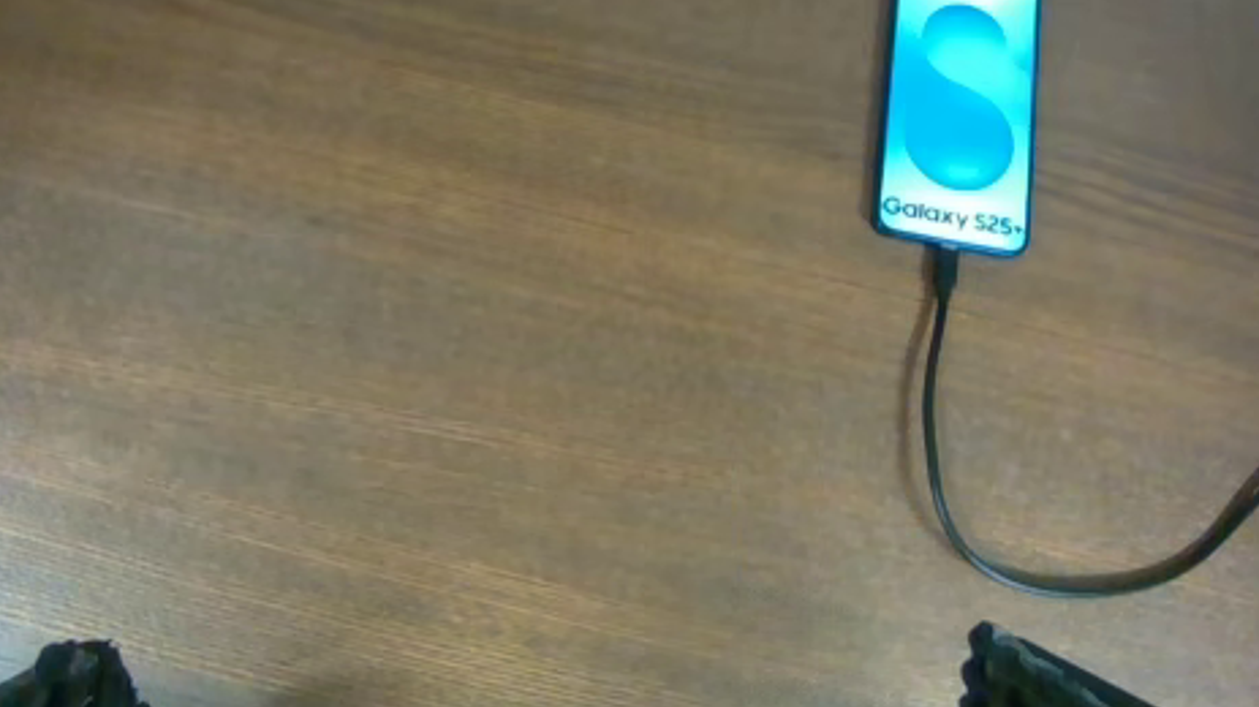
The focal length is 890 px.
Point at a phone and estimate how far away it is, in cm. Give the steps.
Position in the image: (966, 20)
Endpoints: (887, 96), (1034, 108)
Size in pixels = sqrt((1034 - 887)^2 + (108 - 96)^2) = 147 px
Physical size: about 7.4 cm
Depth = focal length * physical size / size in pixels = 890 * 7.4 / 147 = 44.8 cm
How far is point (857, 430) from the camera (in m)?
0.397
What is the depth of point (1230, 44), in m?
0.460
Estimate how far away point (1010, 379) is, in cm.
41.0
